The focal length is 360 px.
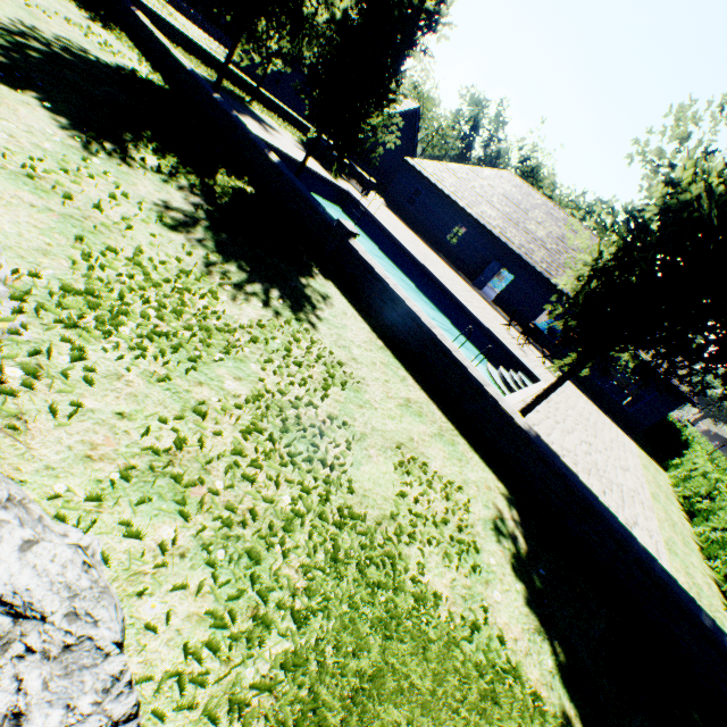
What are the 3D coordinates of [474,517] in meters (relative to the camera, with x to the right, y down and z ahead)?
(1.47, 2.04, 4.81)

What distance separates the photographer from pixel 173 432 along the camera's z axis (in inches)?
117

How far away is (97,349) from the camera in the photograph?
3082 millimetres

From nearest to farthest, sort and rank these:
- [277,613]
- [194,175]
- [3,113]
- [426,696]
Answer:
[277,613] → [426,696] → [3,113] → [194,175]

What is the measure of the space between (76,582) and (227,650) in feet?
3.69

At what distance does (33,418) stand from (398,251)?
18.2m

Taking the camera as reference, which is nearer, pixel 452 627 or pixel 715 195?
pixel 452 627

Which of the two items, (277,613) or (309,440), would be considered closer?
(277,613)

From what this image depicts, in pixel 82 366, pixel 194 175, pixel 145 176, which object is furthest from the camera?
pixel 194 175

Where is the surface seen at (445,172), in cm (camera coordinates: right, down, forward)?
(654, -1520, 2888)

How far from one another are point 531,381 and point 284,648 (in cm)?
1537

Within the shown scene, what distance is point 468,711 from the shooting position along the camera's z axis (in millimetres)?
2719

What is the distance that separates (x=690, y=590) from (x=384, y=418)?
8.65 meters

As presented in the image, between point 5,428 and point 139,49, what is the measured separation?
16.6 meters

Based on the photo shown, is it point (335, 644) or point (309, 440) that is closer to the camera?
point (335, 644)

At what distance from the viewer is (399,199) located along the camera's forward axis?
29953 millimetres

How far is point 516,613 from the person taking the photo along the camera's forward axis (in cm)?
397

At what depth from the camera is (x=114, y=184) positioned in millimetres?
5180

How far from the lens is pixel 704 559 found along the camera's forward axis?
10.9 metres

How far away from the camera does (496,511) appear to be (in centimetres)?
529

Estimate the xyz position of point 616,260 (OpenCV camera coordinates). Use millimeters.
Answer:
(4137, -1683, 5949)

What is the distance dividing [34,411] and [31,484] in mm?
544

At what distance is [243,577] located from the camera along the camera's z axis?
2.45m
